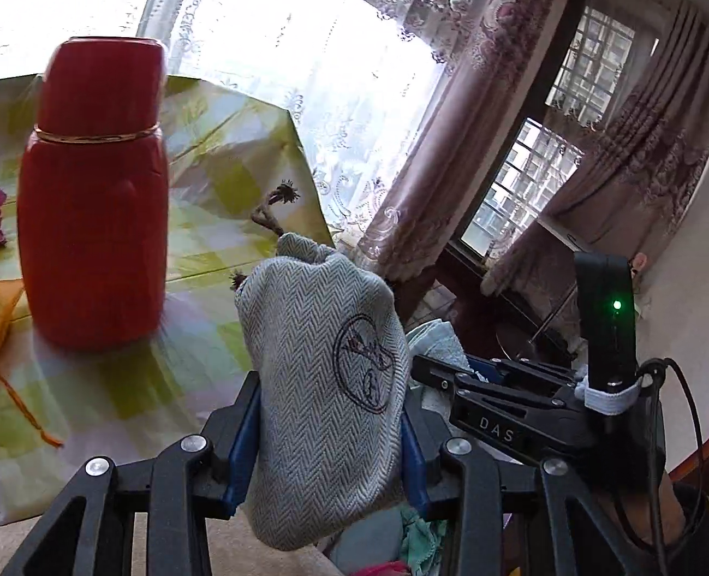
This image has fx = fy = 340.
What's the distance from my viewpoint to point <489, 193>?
83 in
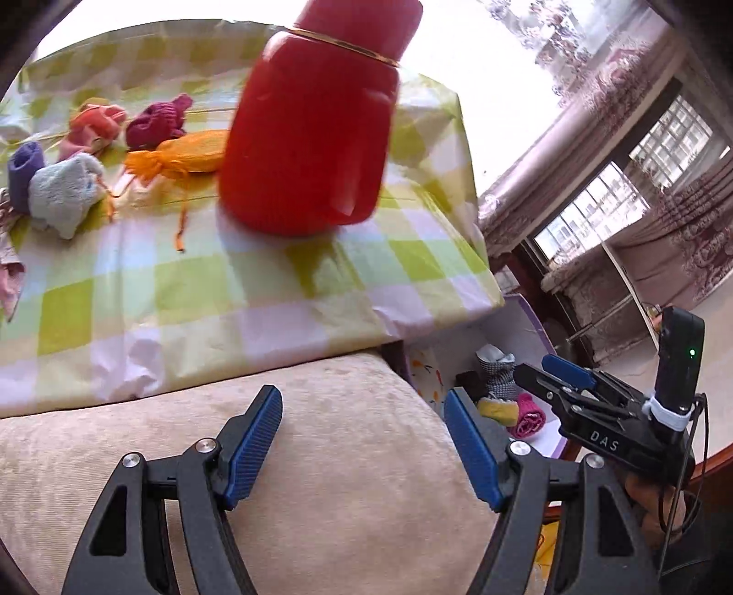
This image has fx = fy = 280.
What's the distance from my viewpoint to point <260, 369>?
7 in
